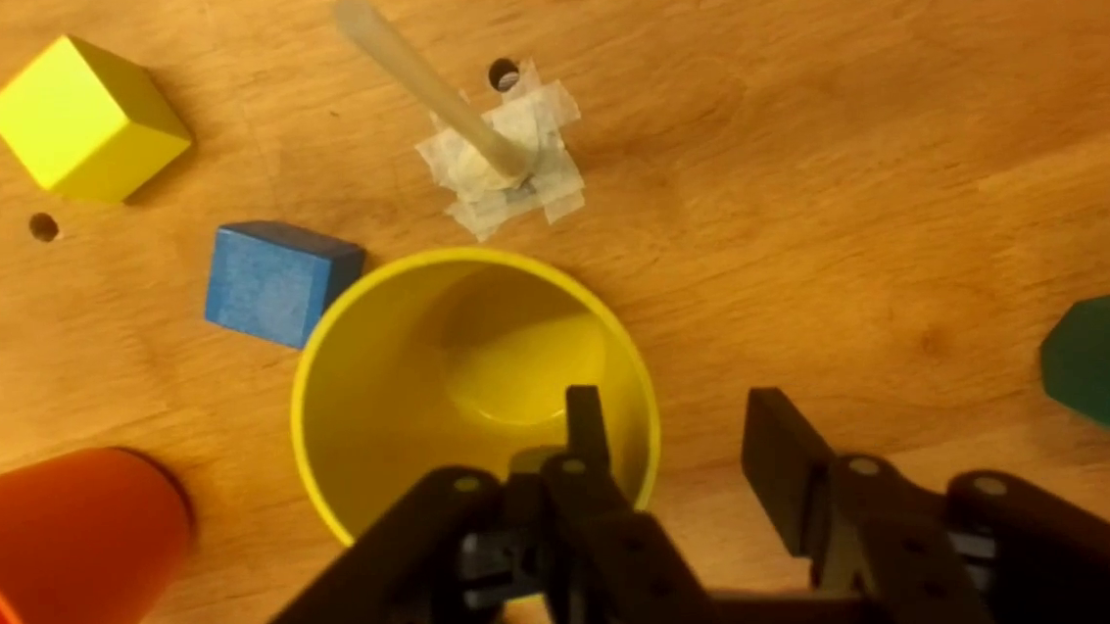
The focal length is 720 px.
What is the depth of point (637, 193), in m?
0.217
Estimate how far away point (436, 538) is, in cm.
10.4
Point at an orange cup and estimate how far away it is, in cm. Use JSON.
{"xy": [70, 552], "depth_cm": 19.5}
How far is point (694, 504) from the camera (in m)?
0.237
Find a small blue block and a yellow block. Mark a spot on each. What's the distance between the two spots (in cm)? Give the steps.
Small blue block: pixel (274, 281), depth ≈ 20.3 cm
Yellow block: pixel (85, 120), depth ≈ 19.8 cm
Gap across the image ≈ 6.7 cm
Depth gap = 20.3 - 19.8 = 0.5 cm
Distance = sqrt(gap across the image^2 + depth gap^2) = sqrt(6.7^2 + 0.5^2) = 6.7 cm
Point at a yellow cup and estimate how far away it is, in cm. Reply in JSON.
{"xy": [377, 394], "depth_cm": 18.8}
